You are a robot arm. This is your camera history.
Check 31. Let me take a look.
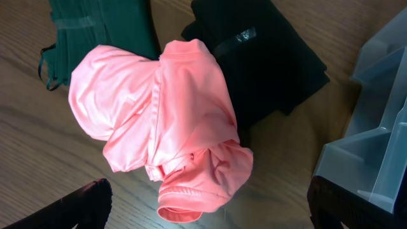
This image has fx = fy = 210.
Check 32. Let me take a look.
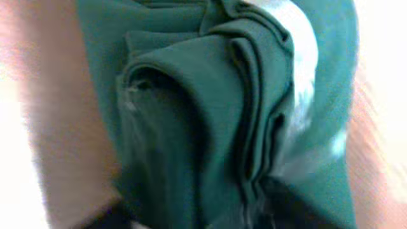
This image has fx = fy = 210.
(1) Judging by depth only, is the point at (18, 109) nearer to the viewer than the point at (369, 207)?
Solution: Yes.
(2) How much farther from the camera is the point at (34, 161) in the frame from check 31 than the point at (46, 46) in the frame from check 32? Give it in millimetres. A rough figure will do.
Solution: 193 millimetres.
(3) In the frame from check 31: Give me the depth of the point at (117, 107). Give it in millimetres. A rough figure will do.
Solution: 240 millimetres.
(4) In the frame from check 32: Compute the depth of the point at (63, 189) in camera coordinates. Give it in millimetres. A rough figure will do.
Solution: 89 millimetres.
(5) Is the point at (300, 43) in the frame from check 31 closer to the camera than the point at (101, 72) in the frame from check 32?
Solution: No.
